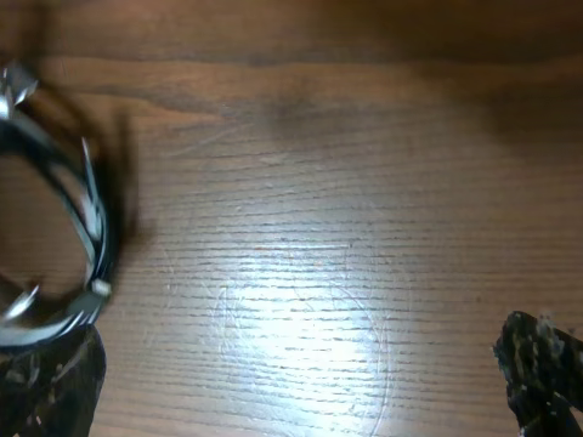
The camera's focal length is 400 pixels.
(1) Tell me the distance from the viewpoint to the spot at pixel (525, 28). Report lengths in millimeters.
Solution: Maybe 139 mm.
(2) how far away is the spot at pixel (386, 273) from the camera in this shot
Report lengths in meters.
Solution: Maybe 0.173 m.
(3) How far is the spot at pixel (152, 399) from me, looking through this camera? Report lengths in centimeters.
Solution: 21.6 cm from the camera.
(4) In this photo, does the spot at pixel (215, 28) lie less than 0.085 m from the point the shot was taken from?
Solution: no
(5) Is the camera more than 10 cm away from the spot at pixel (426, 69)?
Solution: yes
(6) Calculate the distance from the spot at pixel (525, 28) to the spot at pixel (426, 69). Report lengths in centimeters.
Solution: Around 3.5 cm.
